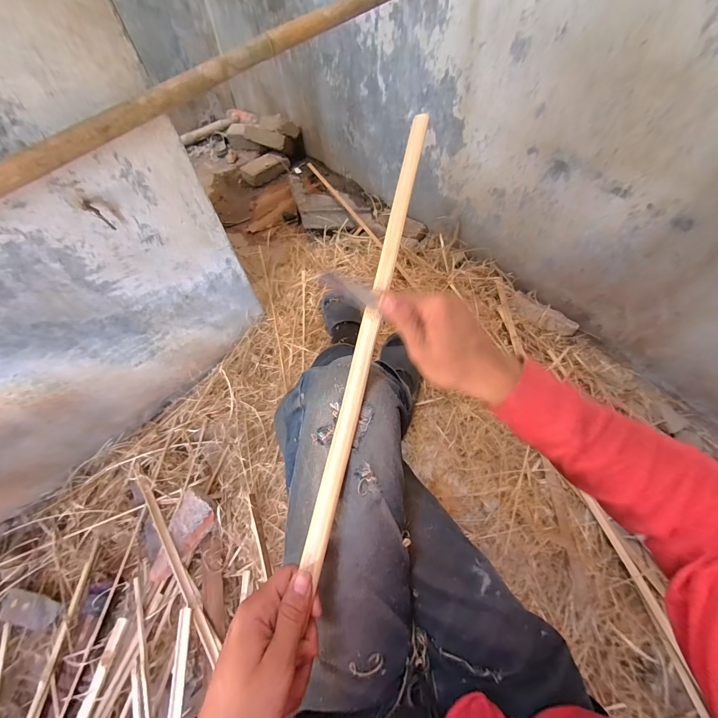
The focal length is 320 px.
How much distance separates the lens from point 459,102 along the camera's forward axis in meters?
0.86

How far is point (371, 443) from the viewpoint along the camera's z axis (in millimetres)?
313

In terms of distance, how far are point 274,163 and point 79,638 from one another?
1.66 m

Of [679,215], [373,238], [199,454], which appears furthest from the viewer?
[373,238]

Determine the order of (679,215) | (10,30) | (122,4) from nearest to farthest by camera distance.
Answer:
1. (10,30)
2. (679,215)
3. (122,4)

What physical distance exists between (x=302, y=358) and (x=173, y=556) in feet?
1.80

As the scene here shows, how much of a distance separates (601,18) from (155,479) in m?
1.36

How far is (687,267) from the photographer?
69.8 centimetres

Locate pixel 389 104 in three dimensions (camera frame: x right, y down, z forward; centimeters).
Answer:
(9.8, -82.5, 104.8)

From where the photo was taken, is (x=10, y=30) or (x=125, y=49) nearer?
(x=10, y=30)

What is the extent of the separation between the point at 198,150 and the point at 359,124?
89.3 centimetres

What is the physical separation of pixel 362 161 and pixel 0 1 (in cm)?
108.2

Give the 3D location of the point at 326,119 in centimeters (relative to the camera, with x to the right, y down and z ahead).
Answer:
(-13.3, -96.9, 130.4)

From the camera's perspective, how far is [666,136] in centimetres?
60.3

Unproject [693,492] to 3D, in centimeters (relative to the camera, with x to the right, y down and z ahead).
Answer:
(27.2, 10.9, 26.3)

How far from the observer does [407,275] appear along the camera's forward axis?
1038 mm

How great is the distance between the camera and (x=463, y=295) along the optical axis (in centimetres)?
102.8

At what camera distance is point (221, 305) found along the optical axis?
0.85 metres

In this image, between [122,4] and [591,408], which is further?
[122,4]

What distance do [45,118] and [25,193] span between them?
0.365ft

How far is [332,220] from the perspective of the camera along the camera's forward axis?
123.0 centimetres

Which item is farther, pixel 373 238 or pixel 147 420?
pixel 373 238

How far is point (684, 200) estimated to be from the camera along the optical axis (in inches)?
25.07
